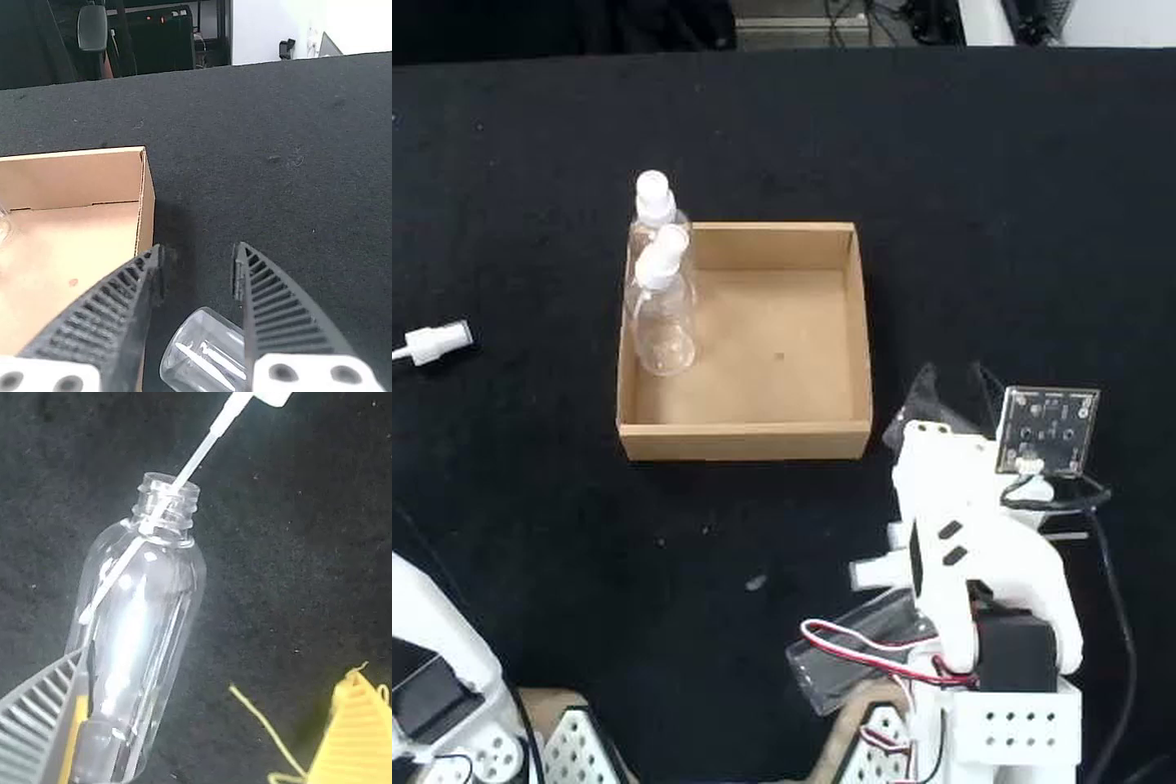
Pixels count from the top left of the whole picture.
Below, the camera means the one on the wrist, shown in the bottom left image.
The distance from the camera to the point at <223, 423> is 15 cm.
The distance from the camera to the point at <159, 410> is 15 cm.
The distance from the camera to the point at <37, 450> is 16 cm.
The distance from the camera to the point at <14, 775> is 8 cm.
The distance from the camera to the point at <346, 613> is 18 cm.
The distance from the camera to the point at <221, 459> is 16 cm.
